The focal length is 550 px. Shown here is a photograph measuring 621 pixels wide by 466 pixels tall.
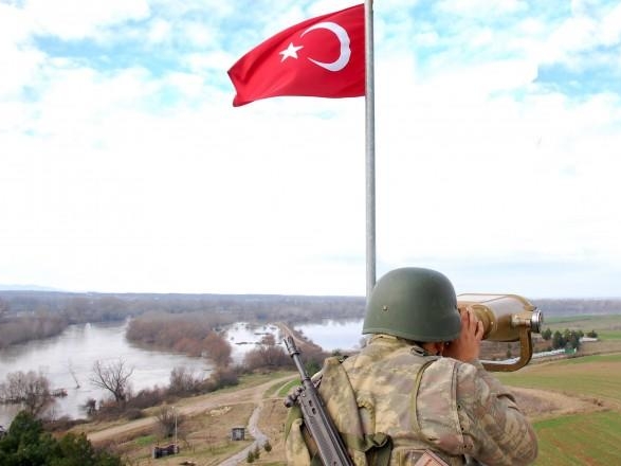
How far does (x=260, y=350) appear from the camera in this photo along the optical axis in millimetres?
25971

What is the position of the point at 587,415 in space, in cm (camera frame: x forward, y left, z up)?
(604, -304, -200)

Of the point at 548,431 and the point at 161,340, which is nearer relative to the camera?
the point at 548,431

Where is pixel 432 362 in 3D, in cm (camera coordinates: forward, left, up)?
(165, -36, -39)

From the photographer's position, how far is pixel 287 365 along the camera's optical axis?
16922mm

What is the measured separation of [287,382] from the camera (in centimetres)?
1542

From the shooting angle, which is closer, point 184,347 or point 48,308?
point 184,347

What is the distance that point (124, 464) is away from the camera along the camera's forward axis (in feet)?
45.5

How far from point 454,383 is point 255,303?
6174 cm

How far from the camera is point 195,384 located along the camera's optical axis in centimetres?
2840

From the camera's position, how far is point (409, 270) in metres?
1.91

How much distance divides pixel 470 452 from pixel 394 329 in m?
0.43

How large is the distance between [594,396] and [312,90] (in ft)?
15.5

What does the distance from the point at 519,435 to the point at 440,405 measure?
0.29 meters

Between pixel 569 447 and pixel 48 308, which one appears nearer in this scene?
pixel 569 447

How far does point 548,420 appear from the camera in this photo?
19.8ft

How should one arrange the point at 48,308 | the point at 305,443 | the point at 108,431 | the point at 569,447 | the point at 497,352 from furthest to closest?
the point at 48,308, the point at 108,431, the point at 569,447, the point at 497,352, the point at 305,443

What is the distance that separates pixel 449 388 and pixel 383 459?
0.92ft

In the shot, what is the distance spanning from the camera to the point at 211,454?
58.9ft

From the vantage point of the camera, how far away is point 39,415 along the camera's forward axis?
26.8m

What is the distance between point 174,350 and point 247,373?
66.2 feet

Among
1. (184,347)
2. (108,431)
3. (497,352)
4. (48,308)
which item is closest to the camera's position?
(497,352)

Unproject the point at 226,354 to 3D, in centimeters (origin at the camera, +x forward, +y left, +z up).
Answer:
(3388, 513, -744)
